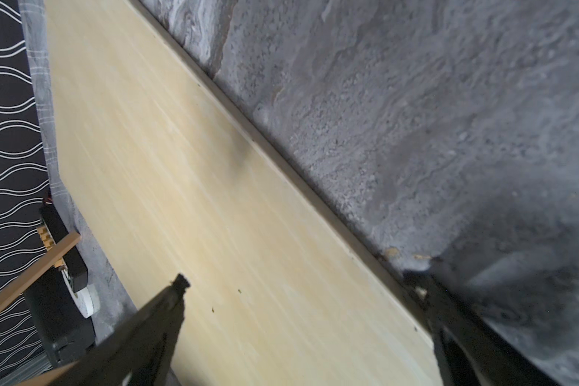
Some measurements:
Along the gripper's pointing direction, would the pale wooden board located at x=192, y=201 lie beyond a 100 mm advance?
No
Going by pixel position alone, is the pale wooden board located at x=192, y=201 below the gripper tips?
No.
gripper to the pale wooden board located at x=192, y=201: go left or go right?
The lateral correction needed for the pale wooden board located at x=192, y=201 is to the left.
